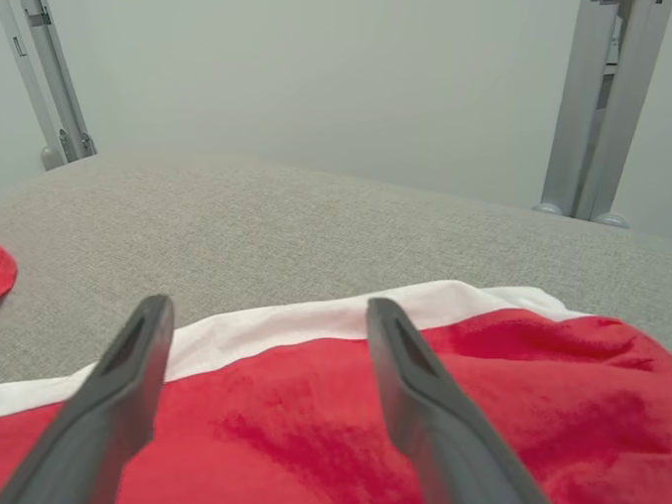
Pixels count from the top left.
Question: Of the point at (658, 471) and the point at (92, 111), which sits deeper in the scene? Tell me briefly.
Answer: The point at (92, 111), I'd say.

Question: Of the point at (88, 85) and the point at (501, 235), which sits deeper in the scene? Tell me briefly.
Answer: The point at (88, 85), I'd say.

Question: Of the point at (143, 31) and the point at (346, 300), which sits deeper in the scene? Tell me briefly.
Answer: The point at (143, 31), I'd say.

Question: what depth is the point at (433, 217) at
Measure in centimeters. Tell me briefly.
Answer: The depth is 37.4 cm.

Question: Taking depth into account, what's the distance between the point at (143, 31) and the point at (658, 471)? Measure in centimeters. Tell me briefly.
Answer: Roughly 94.8 cm in a straight line.

